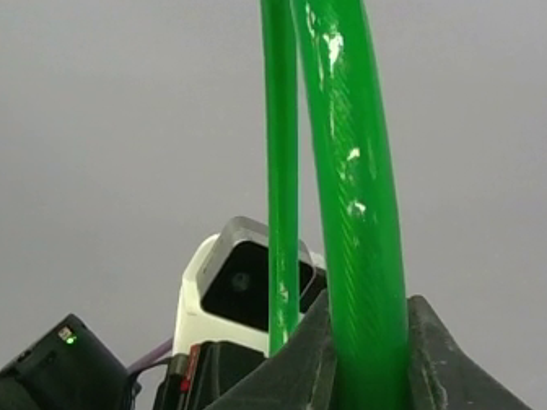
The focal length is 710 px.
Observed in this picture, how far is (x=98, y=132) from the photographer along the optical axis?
668 mm

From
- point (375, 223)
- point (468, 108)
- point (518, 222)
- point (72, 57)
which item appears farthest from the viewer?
point (518, 222)

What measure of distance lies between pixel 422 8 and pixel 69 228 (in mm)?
394

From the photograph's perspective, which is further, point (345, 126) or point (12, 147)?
point (12, 147)

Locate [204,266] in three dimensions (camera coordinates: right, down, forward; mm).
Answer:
(-30, 28, 326)

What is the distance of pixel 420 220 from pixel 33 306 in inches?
15.68

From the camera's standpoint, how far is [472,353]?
820mm

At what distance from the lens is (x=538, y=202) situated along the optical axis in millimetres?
756

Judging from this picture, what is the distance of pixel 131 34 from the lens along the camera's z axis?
2.106 feet

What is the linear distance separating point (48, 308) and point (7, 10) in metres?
0.28

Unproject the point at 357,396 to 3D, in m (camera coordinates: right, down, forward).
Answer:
(0.012, 0.028, 0.100)

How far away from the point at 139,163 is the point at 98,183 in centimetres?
4.1

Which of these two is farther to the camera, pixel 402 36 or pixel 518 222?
pixel 518 222

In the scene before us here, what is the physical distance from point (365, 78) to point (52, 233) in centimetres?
63.3

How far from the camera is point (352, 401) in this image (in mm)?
101

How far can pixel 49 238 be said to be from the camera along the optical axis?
0.70 meters

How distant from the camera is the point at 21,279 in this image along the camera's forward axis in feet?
2.33

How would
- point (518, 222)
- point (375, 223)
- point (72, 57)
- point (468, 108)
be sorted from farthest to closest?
point (518, 222)
point (468, 108)
point (72, 57)
point (375, 223)

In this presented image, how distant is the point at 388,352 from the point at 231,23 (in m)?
0.58

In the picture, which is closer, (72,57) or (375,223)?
(375,223)

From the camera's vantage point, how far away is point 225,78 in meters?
0.67

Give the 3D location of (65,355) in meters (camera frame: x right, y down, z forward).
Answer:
(-0.098, 0.072, 0.354)

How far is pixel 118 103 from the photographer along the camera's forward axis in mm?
662
